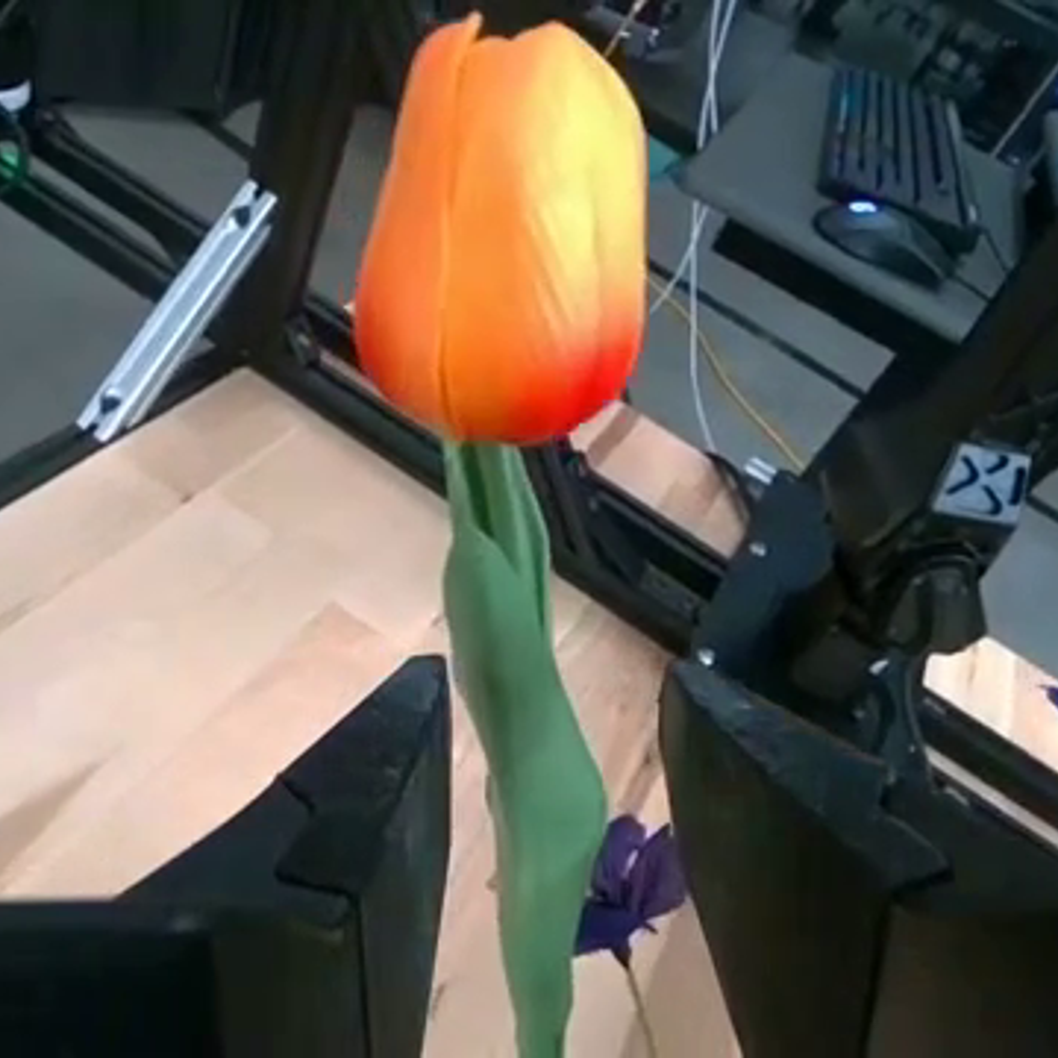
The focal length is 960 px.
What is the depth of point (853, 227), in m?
0.828
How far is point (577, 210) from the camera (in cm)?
9.6
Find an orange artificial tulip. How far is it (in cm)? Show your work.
Position in the image: (504, 254)
Opposite edges: (373, 217), (645, 247)
Span in the image = sqrt((645 - 373)^2 + (247 - 217)^2) = 274 px
Physical span ≈ 3.0 cm
Depth = focal length * physical span / span in the image = 960 * 3.0 / 274 = 10.5 cm
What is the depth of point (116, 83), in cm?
228.6
